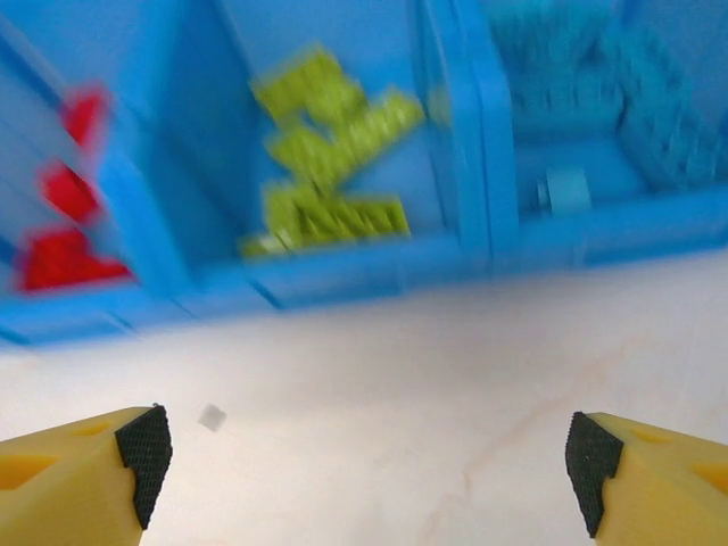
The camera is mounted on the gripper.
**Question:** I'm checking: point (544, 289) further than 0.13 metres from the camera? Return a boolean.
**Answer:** true

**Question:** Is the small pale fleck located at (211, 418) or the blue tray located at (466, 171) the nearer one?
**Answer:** Pretty sure it's the blue tray.

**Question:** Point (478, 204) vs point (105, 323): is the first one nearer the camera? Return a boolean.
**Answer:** true

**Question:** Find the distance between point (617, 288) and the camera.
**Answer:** About 0.232 metres.

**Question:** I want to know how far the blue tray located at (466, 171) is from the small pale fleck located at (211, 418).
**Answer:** My estimate is 0.182 metres.

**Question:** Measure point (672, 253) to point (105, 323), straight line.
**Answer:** Somewhere around 0.290 metres.

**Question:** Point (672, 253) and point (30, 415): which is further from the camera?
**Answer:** It would be point (30, 415).

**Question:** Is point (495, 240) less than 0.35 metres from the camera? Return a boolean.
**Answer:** true

